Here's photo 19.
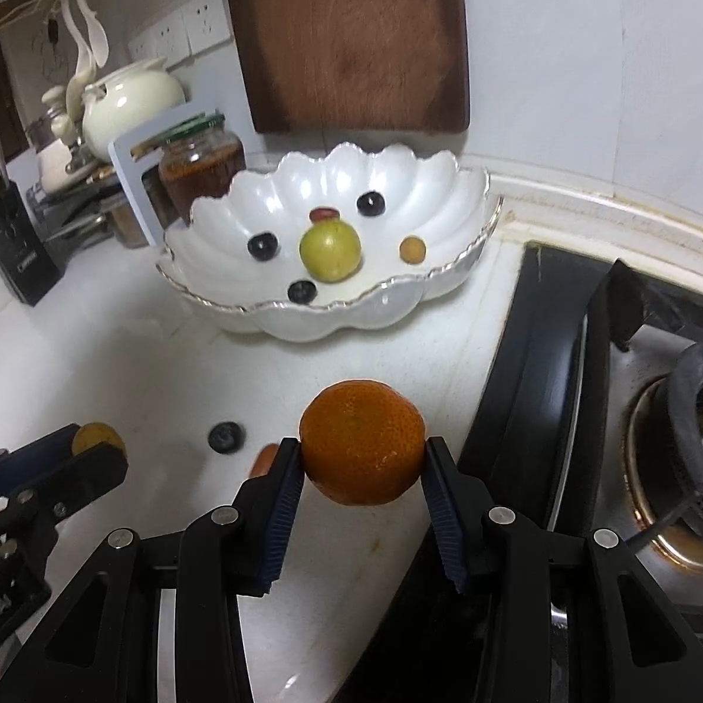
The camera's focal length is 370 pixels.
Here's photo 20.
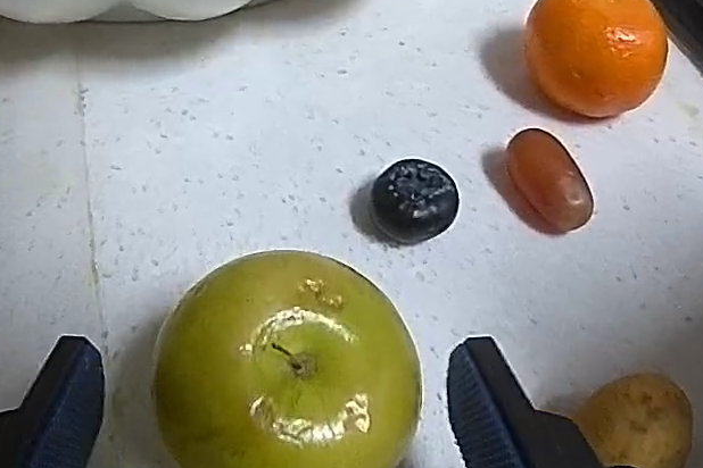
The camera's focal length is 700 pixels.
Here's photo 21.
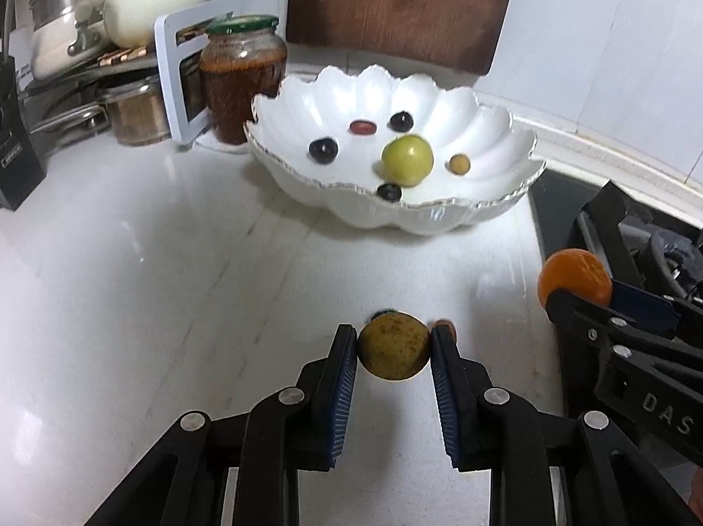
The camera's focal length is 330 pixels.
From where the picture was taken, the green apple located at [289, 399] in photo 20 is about four inches away.
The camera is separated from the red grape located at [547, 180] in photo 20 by seven inches.
